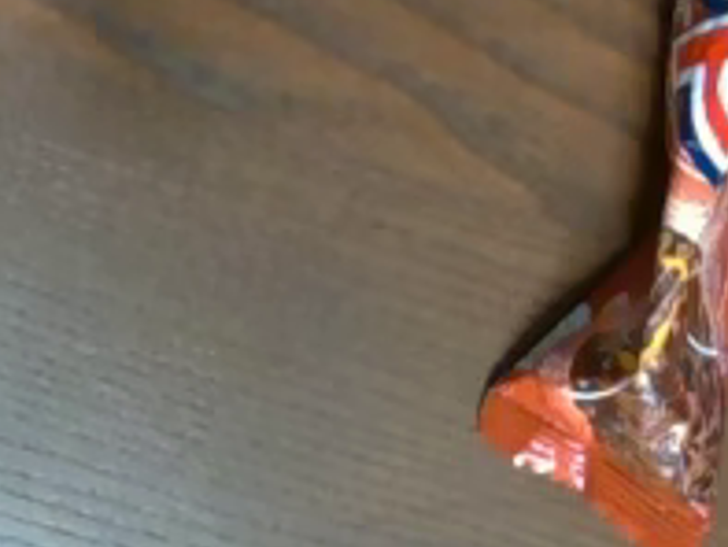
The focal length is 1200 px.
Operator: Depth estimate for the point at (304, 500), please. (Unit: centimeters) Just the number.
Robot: 25.4
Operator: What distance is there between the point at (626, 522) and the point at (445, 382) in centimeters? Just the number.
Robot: 4.7
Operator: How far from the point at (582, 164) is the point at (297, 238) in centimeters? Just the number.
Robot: 6.2
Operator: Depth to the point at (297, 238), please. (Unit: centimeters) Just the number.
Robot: 24.4
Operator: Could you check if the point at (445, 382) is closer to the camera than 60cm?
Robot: yes
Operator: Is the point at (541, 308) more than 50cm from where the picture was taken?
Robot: no
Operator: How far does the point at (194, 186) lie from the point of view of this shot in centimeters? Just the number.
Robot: 23.8
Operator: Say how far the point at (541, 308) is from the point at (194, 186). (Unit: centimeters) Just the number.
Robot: 7.8
